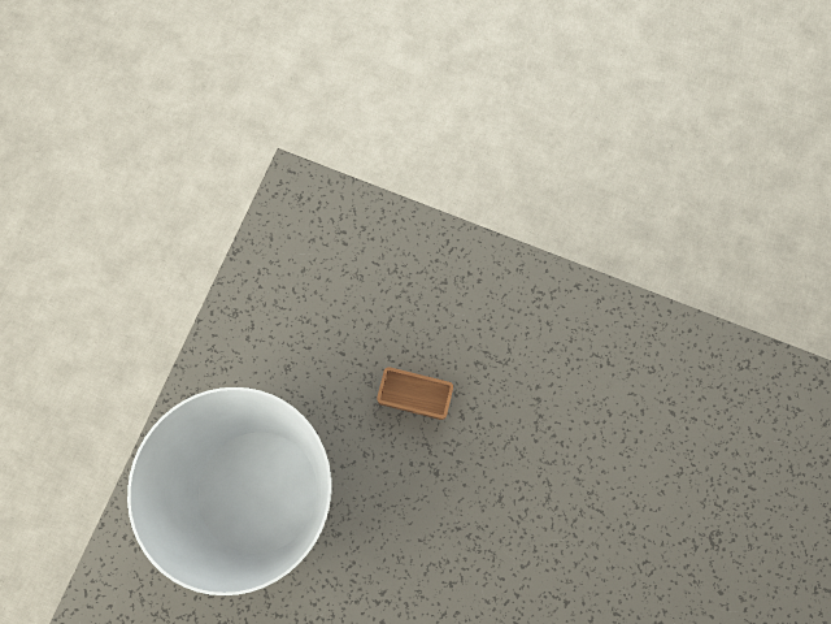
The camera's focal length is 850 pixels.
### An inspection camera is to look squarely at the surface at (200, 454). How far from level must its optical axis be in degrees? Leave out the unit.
15

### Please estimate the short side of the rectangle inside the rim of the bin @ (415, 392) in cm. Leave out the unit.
3.8

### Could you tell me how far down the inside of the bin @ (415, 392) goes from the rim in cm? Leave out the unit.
1.5

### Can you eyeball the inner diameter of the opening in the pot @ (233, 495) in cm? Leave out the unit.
20.6

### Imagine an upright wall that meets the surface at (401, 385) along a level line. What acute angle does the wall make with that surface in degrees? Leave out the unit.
90

